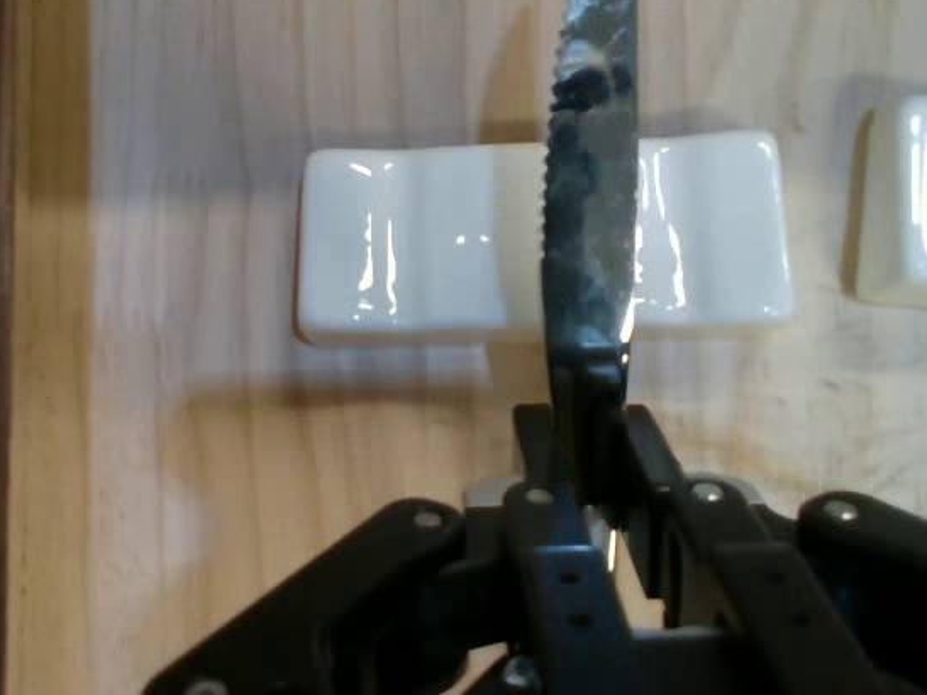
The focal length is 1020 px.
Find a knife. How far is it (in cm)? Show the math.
Location: (592, 165)
Endpoints: (546, 191), (636, 193)
Size in pixels = sqrt((636 - 546)**2 + (193 - 191)**2) = 90 px
Real size ~ 1.5 cm
Distance from the camera = focal length * real size / size in pixels = 1020 * 1.5 / 90 = 17.0 cm
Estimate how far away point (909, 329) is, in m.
0.231
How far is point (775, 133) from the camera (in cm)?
23.8
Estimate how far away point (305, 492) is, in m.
0.240
